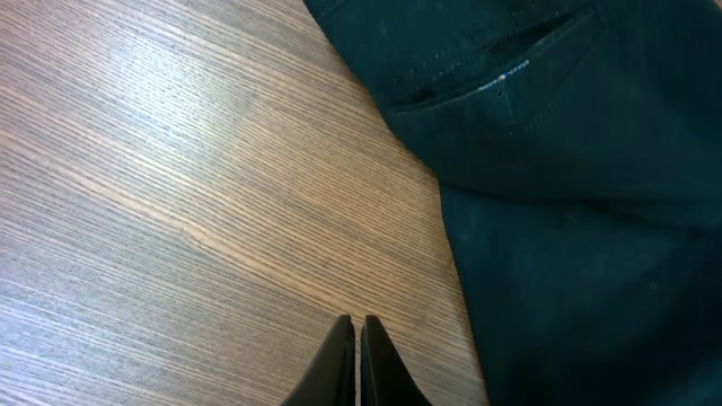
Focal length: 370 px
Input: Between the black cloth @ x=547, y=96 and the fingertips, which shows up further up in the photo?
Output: The black cloth @ x=547, y=96
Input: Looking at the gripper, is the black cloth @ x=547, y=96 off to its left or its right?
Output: Right
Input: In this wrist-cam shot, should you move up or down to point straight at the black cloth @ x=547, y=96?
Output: Up
